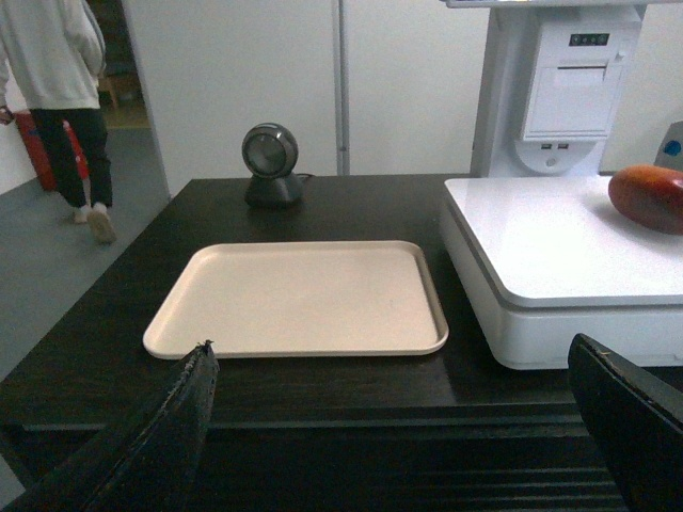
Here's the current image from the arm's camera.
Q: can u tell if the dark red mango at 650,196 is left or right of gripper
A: To grasp the dark red mango at 650,196, the jaws have to slide right.
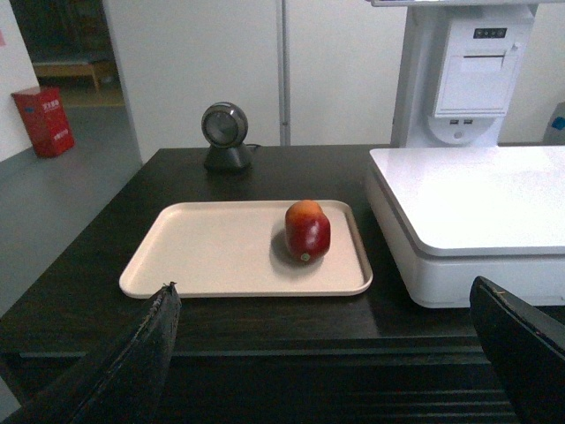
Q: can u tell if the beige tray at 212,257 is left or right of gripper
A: To grasp the beige tray at 212,257, the jaws have to slide left.
